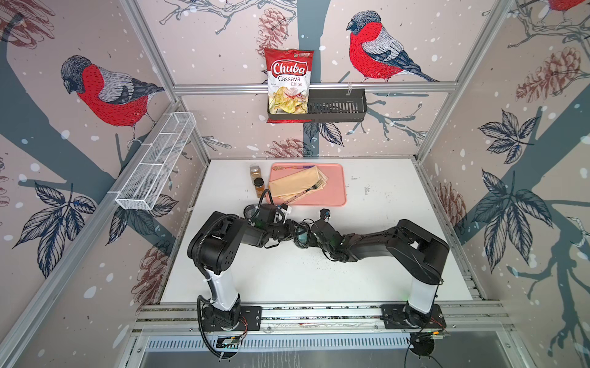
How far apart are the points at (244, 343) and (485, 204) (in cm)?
96.5
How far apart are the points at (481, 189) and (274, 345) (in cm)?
90.5
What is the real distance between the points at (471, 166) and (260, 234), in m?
0.852
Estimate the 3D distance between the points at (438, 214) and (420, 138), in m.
0.410
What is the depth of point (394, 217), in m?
0.997
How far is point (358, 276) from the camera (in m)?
0.836
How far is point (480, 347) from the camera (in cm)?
70.0
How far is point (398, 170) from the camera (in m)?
1.183
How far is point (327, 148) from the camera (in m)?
1.231
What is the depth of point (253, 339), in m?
0.713
